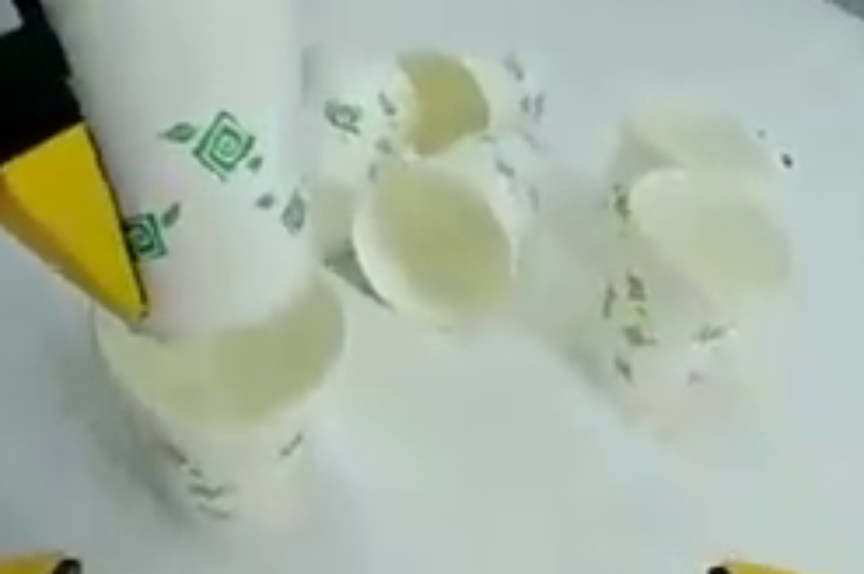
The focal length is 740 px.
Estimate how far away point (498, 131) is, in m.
0.357
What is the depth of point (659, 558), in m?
0.240
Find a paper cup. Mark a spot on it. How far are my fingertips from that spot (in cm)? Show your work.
Where the fingertips would meet: pixel (449, 518), depth ≈ 12.8 cm
Paper cup: pixel (180, 43), depth ≈ 13.6 cm
Forward = object depth - fingertip depth = 13.6 - 12.8 = 0.8 cm
Right of the fingertips ≈ -5.2 cm
Down from the fingertips ≈ -8.9 cm
Distance = sqrt(forward^2 + right^2 + down^2) = sqrt(0.8^2 + (-5.2)^2 + (-8.9)^2) = 10.3 cm
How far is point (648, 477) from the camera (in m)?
0.269
